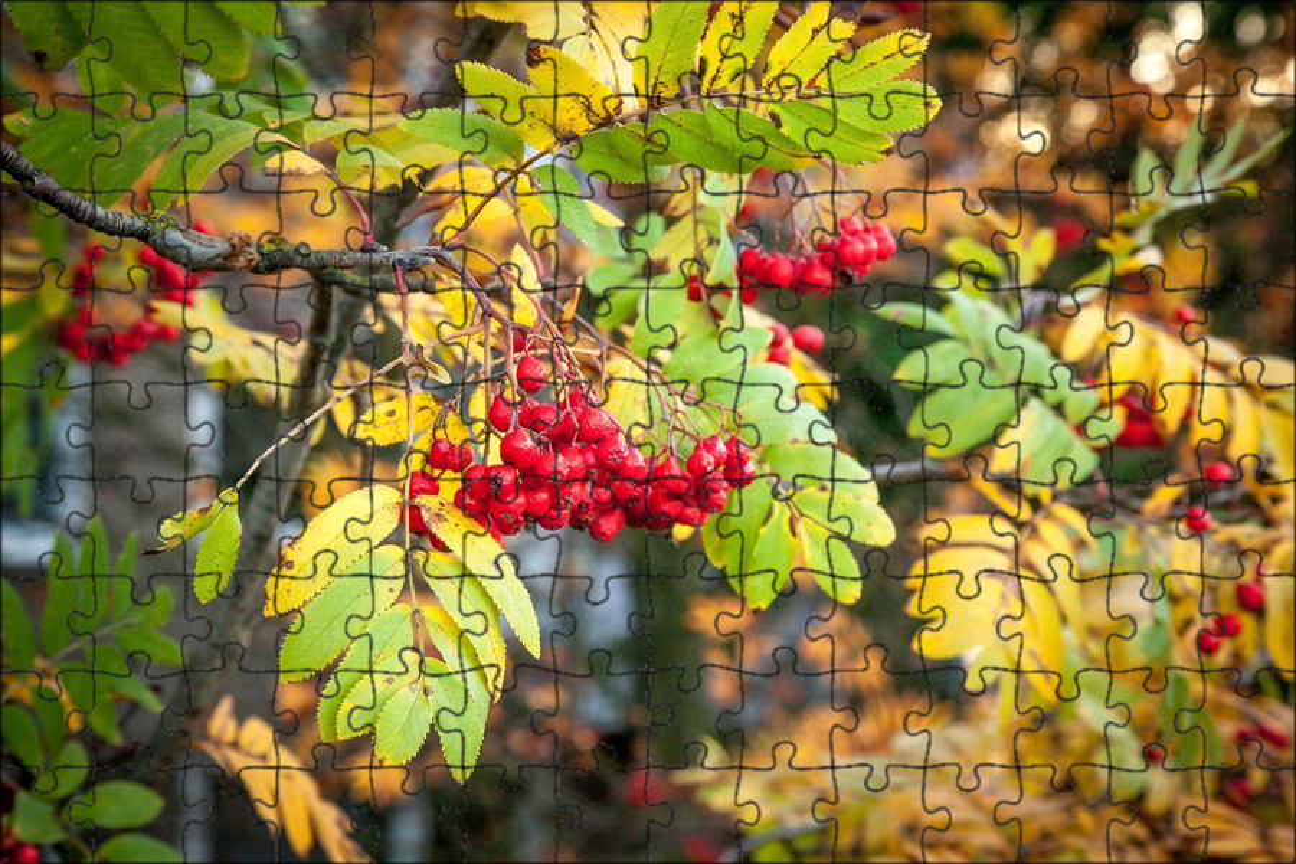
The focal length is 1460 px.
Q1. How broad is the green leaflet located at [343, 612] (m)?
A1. 0.016 meters.

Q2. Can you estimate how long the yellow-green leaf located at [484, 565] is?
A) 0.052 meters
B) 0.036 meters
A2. A

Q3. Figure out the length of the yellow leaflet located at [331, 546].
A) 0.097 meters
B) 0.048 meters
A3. B

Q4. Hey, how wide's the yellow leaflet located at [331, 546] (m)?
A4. 0.016 meters.

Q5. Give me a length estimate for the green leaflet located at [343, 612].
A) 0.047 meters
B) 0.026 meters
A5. A

